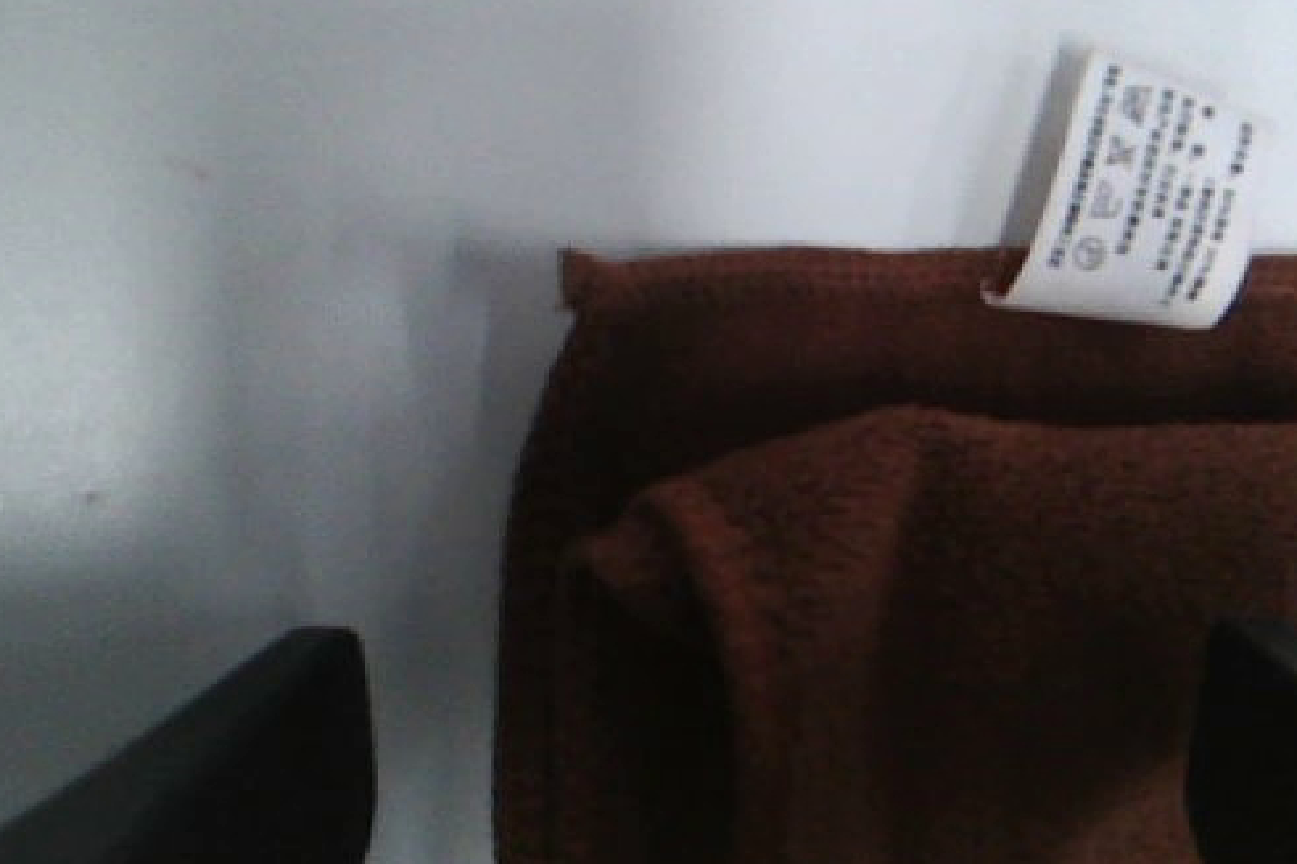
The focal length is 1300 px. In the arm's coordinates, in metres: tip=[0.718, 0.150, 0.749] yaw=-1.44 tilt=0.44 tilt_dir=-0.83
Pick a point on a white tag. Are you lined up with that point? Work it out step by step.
White tag: at (1131, 194)
Where the gripper would land: (781, 716)
Offset right in the picture ≈ 0.056 m
Offset up in the picture ≈ 0.050 m
Picture right, in the arm's axes = (cos(yaw), sin(yaw)) = (cos(-1.44), sin(-1.44)) = (0.130, -0.991)
Picture up, in the arm's axes = (-sin(yaw), cos(yaw)) = (0.991, 0.130)
Move = offset right × picture right + offset up × picture up = 0.056 × (0.130, -0.991) + 0.050 × (0.991, 0.130) = (0.057, -0.049) m
Target = tip + move = (0.718, 0.150) + (0.057, -0.049) = (0.775, 0.101) m
Distance to move = √(0.057² + (-0.049)²) = 0.075 m
Lined up (within 0.02 m)? 0.075 ≥ 0.02, so no
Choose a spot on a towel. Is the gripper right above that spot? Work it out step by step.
Towel: at (1052, 672)
Where the gripper would land: (781, 716)
Offset right in the picture ≈ 0.026 m
Offset up in the picture ≈ 0.004 m
Picture right, in the arm's axes = (cos(yaw), sin(yaw)) = (cos(-1.44), sin(-1.44)) = (0.130, -0.991)
Picture up, in the arm's axes = (-sin(yaw), cos(yaw)) = (0.991, 0.130)
Move = offset right × picture right + offset up × picture up = 0.026 × (0.130, -0.991) + 0.004 × (0.991, 0.130) = (0.007, -0.025) m
Target = tip + move = (0.718, 0.150) + (0.007, -0.025) = (0.725, 0.125) m
Distance to move = √(0.007² + (-0.025)²) = 0.026 m
Lined up (within 0.02 m)? 0.026 ≥ 0.02, so no
